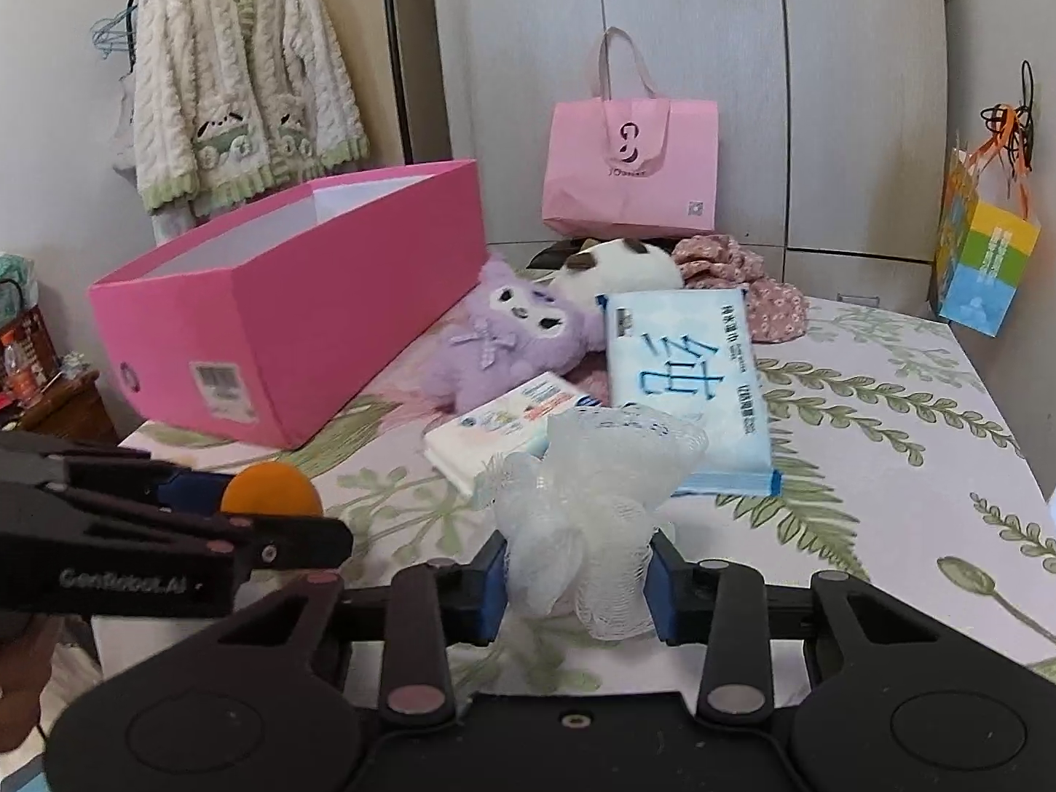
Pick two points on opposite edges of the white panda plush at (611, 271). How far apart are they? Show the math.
True size ≈ 7.6 cm
Opposite edges: (553, 283), (671, 259)
Size in the image = √((671 − 553)² + (283 − 259)²) = 120 px
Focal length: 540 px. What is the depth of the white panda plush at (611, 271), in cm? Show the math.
Depth = focal length × true size ÷ size in the image = 540 × 7.6 ÷ 120 = 34.2 cm
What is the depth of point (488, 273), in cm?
33.8
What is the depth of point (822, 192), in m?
0.944
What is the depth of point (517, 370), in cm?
28.7
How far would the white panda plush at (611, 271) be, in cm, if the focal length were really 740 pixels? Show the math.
Depth = focal length × true size ÷ size in the image = 740 × 7.6 ÷ 120 = 46.9 cm
